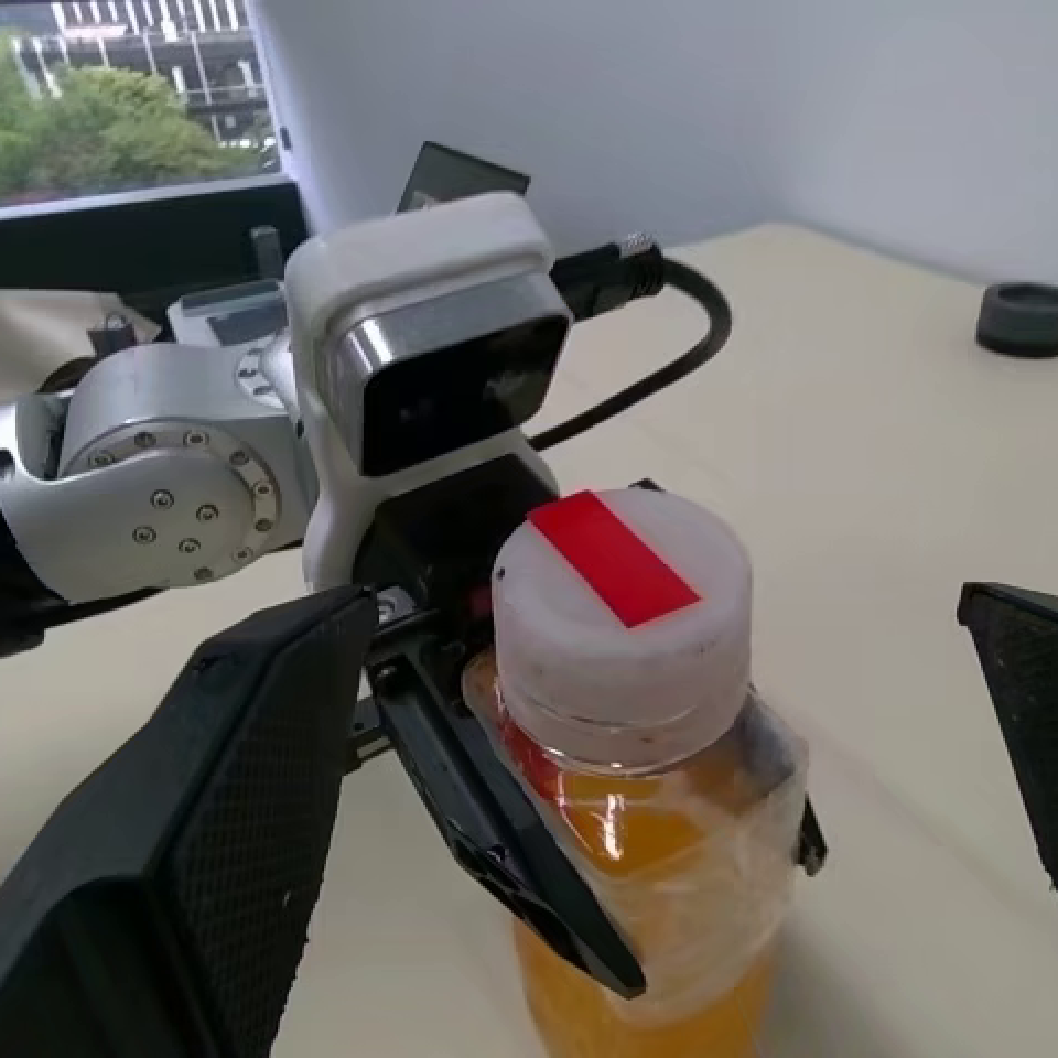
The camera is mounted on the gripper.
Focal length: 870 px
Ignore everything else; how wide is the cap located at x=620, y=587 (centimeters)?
Approximately 4 cm.
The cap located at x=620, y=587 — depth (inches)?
Approximately 5 in.
